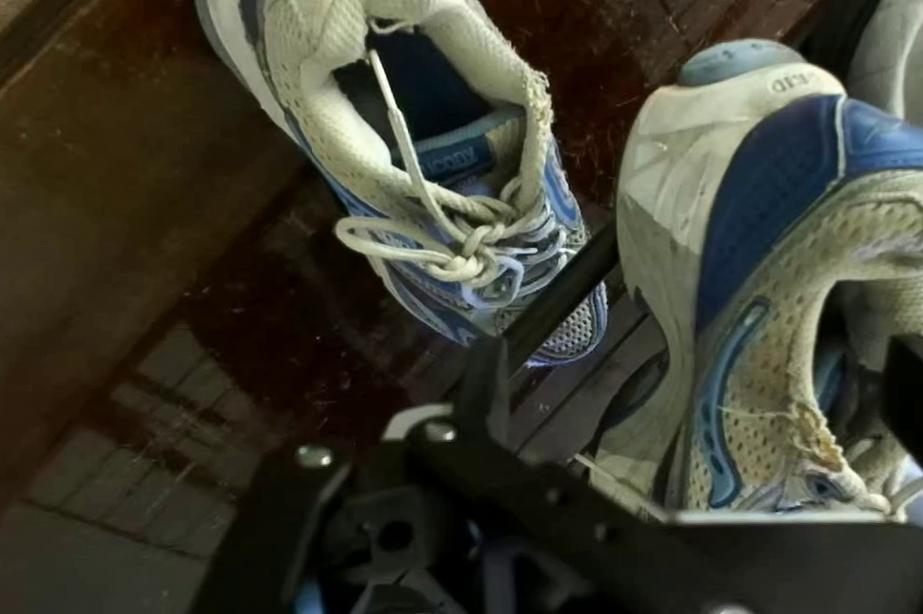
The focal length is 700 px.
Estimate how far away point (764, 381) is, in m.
0.209
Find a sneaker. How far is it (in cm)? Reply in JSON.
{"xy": [375, 62], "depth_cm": 24.5}
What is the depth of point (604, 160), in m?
0.424
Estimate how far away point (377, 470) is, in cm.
11.3
